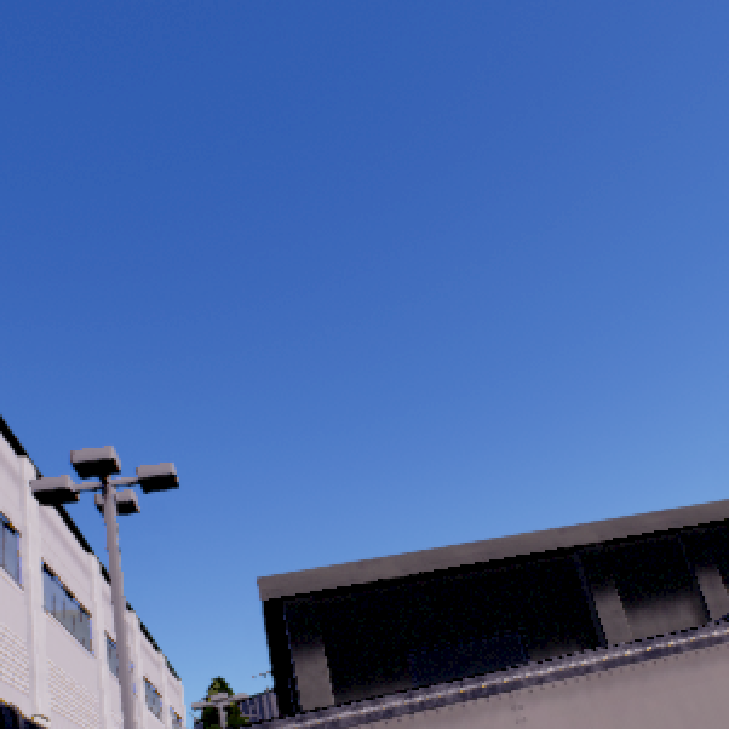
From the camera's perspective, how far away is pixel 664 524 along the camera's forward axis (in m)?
25.5

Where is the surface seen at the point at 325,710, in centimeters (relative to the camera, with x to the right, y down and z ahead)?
(-34, 311, 652)

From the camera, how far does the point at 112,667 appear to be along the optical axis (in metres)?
31.1

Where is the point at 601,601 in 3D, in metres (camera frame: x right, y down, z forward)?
(7.99, 8.03, 24.18)

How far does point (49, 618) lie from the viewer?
2310cm

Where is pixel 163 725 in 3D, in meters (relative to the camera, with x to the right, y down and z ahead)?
(-10.75, 19.67, 40.41)

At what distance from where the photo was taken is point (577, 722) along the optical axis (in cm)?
652

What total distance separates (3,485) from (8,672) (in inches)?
200

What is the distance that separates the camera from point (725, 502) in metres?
26.1

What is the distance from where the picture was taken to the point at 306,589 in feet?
76.6

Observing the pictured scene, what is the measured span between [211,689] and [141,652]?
392cm

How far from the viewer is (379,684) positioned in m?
22.7

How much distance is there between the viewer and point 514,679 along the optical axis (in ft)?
22.0

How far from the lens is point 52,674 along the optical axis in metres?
22.1
